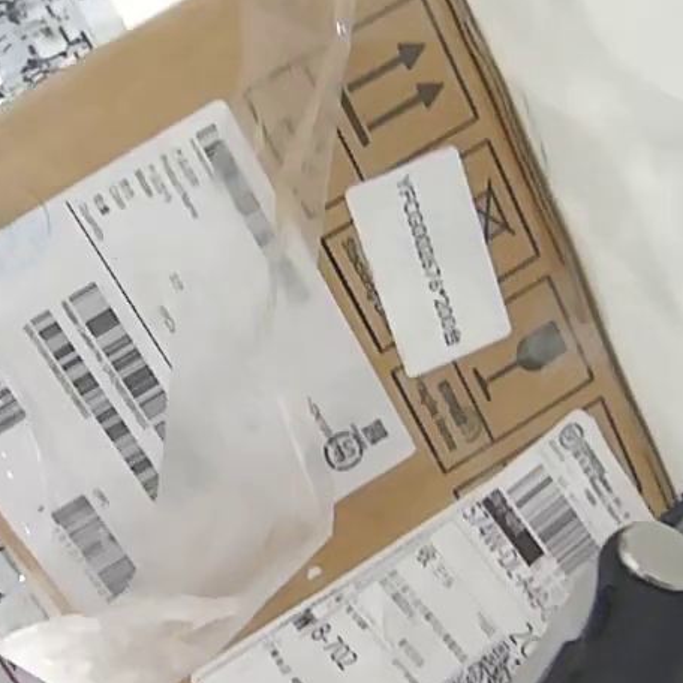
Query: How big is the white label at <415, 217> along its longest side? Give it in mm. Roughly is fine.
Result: 53
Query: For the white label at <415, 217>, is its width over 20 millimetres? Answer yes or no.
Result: Yes
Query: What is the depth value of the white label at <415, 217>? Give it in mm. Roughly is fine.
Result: 195
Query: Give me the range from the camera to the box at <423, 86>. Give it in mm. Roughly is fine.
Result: 195
